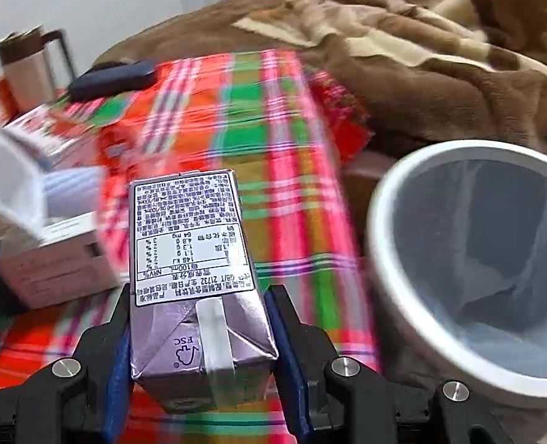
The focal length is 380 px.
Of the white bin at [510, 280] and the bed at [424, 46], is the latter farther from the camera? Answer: yes
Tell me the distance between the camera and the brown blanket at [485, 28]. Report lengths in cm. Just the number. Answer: 70
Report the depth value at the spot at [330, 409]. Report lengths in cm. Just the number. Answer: 7
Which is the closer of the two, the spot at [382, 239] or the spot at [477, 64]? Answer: spot at [382, 239]
